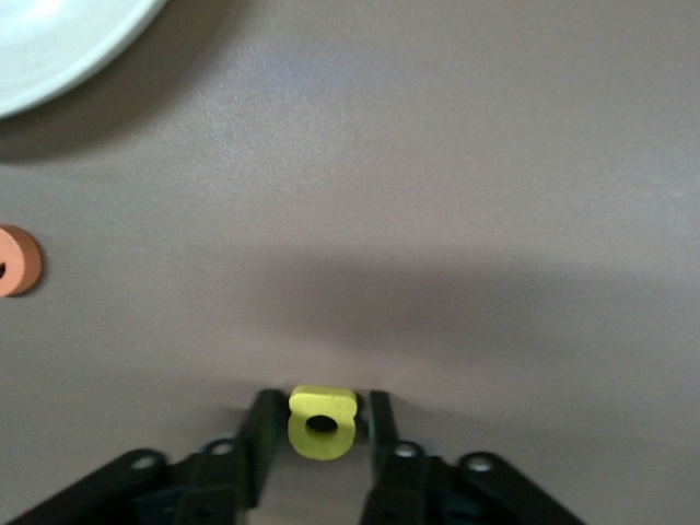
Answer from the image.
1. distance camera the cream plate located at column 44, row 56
About 0.126 m.
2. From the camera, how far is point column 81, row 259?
The depth is 0.150 m.
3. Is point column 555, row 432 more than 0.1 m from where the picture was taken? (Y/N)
Y
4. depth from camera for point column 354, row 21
That's 0.139 m.
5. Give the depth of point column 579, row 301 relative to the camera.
Estimated at 0.150 m.
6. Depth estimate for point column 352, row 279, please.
0.150 m or so.
